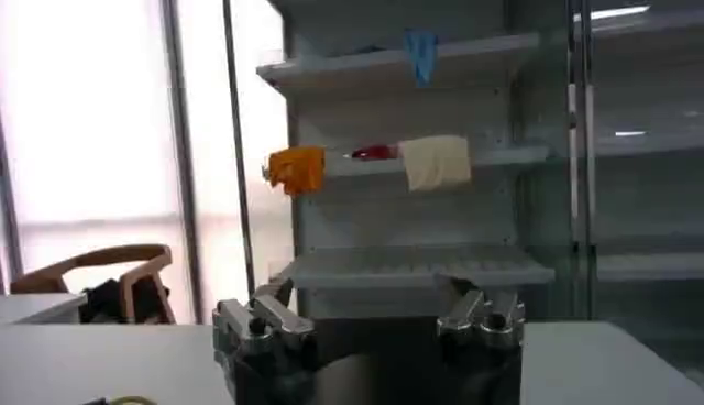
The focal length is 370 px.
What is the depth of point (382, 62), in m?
1.14
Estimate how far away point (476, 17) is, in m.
1.41
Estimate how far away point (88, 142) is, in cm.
201.7
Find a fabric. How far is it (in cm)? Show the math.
Pixel: (436, 155)
Edge pixels: (405, 167), (469, 156)
Apparent span = √((469 - 405)² + (167 - 156)²) = 65 px
True span ≈ 19.1 cm
Distance from the camera = focal length · true span / apparent span = 370 · 19.1 / 65 = 108.7 cm
